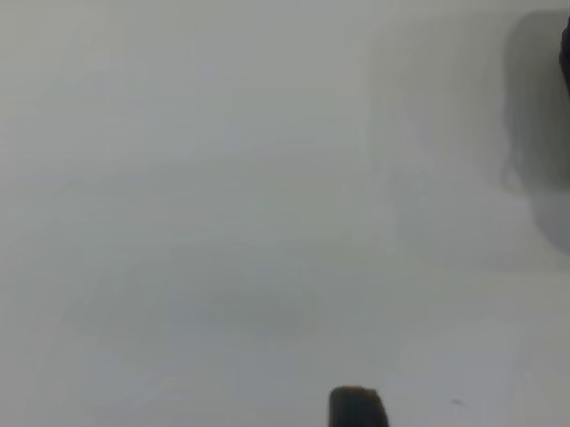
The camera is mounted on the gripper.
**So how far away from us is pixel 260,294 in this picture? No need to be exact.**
Around 515 mm.

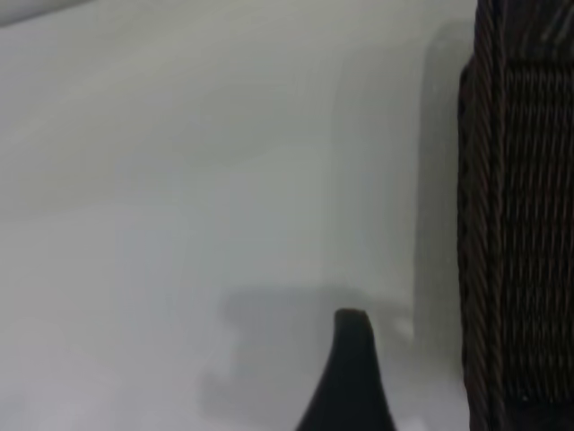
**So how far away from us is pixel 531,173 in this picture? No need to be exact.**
Around 397 mm.

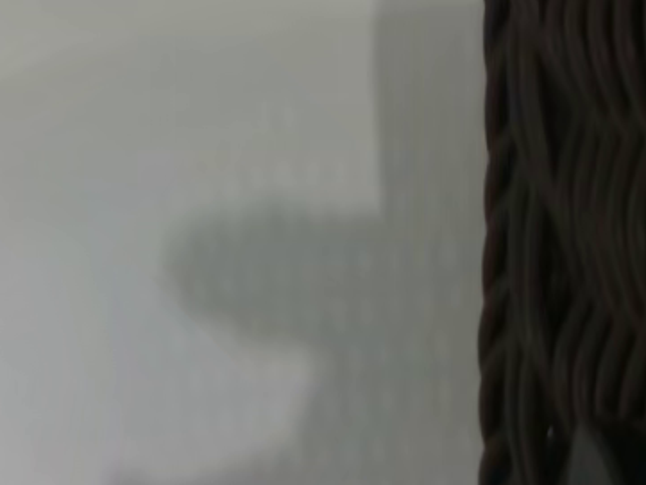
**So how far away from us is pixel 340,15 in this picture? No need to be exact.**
Around 312 mm.

